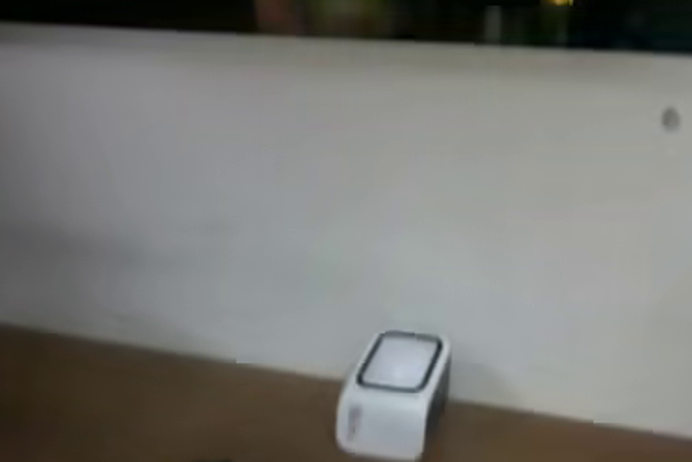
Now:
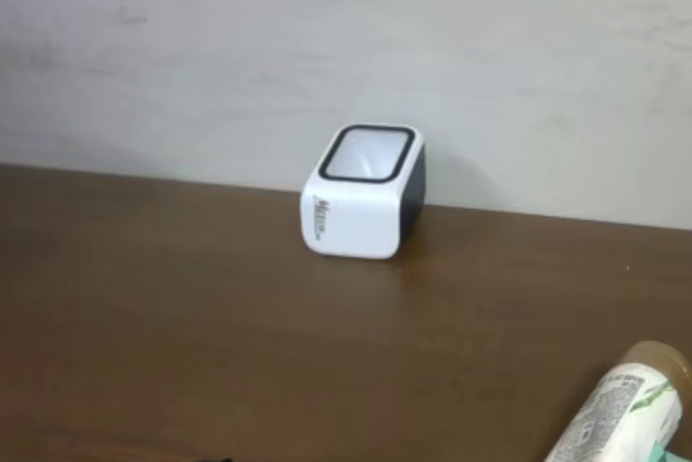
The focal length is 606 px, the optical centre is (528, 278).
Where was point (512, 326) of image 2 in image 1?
out of view
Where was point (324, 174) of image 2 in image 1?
[361, 380]
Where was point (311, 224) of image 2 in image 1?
[345, 426]
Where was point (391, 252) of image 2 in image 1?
[416, 457]
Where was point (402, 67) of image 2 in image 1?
[437, 283]
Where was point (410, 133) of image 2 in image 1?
[438, 342]
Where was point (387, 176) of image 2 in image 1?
[417, 385]
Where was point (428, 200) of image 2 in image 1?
[450, 397]
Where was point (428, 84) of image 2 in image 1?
[459, 298]
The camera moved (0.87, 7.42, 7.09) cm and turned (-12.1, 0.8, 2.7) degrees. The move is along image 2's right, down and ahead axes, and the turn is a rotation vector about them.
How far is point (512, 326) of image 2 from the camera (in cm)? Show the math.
Match in image 1: out of view, so can't triangulate
Depth by eye ≈ 44.6 cm
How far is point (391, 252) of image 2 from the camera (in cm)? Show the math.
Match in image 1: (416, 457)
Lens distortion: small
With the camera's turn undone = (416, 457) rotated by (12.1, -0.8, -2.7) degrees = (417, 329)
Shift in y = 329 - 252 = 77 px
Pixels from centre = 329 - 278 = 51 px
Depth = (focal length * move down - pixels from centre * move ahead) / shift = (606 * 7.42 - 51 * 7.09) / 77 = (4496.52 - 361.59) / 77 = 4134.93 / 77 = 53.7 cm
